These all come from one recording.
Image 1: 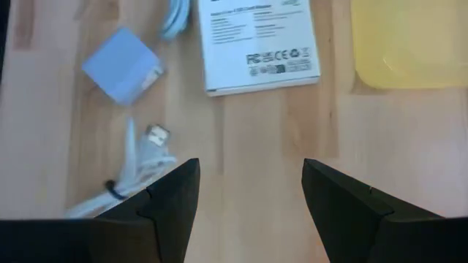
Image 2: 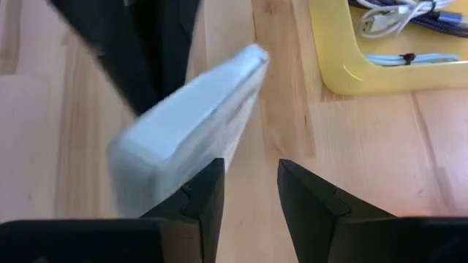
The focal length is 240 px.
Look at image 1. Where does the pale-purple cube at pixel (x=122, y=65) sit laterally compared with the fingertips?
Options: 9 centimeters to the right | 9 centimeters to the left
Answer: 9 centimeters to the left
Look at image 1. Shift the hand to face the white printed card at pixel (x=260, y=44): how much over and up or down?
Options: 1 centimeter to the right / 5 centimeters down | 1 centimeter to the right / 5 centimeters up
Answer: 1 centimeter to the right / 5 centimeters up
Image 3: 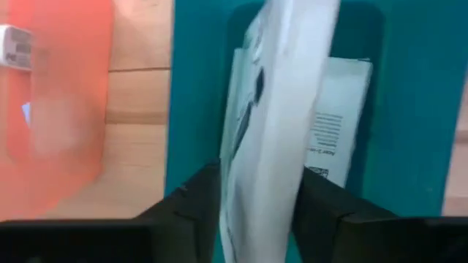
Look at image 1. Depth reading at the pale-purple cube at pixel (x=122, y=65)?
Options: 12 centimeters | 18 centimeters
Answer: 18 centimeters
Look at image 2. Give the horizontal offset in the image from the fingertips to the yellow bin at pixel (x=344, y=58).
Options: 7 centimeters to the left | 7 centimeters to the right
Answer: 7 centimeters to the right
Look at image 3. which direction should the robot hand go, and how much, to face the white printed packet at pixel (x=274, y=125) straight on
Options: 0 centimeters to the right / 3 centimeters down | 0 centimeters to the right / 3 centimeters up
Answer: 0 centimeters to the right / 3 centimeters up
